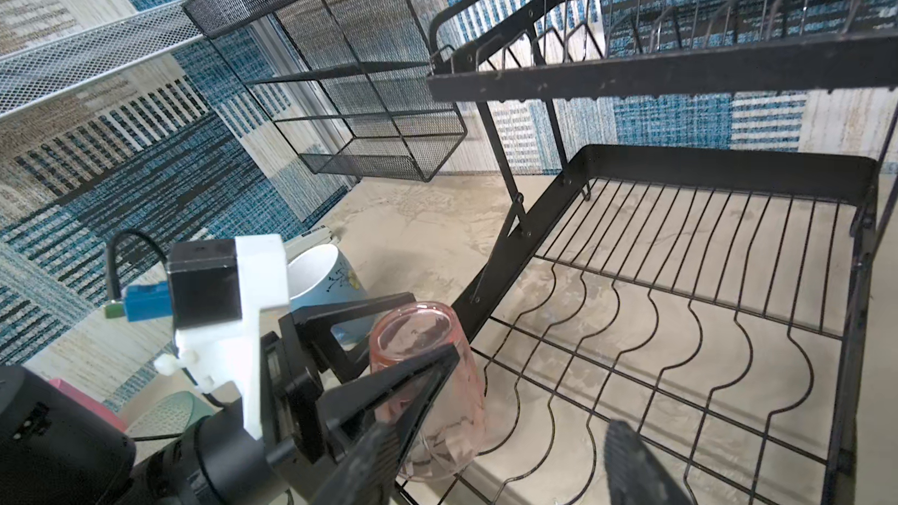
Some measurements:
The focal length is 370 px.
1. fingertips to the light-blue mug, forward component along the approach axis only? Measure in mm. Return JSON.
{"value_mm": 278}
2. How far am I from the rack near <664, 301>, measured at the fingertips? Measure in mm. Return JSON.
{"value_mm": 308}
